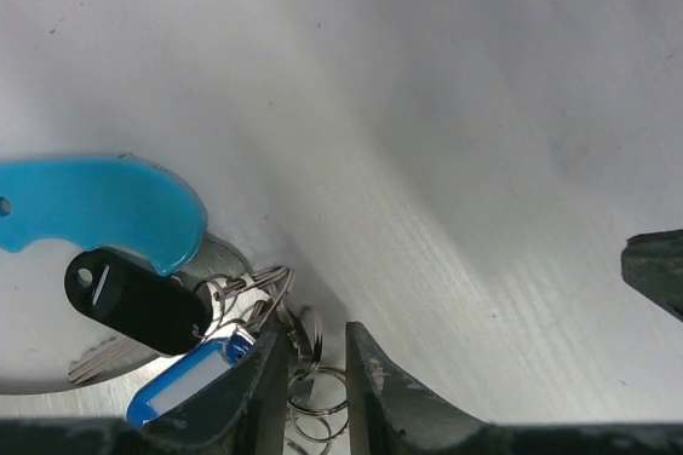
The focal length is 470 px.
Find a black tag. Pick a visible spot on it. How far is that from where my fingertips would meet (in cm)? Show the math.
Where the fingertips would meet: pixel (314, 332), depth ≈ 14.9 cm
Black tag: pixel (109, 289), depth ≈ 14.6 cm
Forward = object depth - fingertip depth = 14.6 - 14.9 = -0.3 cm
Right of the fingertips ≈ -6.3 cm
Down from the fingertips ≈ -1.3 cm
Total distance = √(forward² + right² + down²) = √((-0.3)² + (-6.3)² + (-1.3)²) = 6.4 cm
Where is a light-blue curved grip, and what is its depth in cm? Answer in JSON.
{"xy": [92, 202], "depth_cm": 14.1}
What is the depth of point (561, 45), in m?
0.134
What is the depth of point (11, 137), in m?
0.141
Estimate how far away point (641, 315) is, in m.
0.151
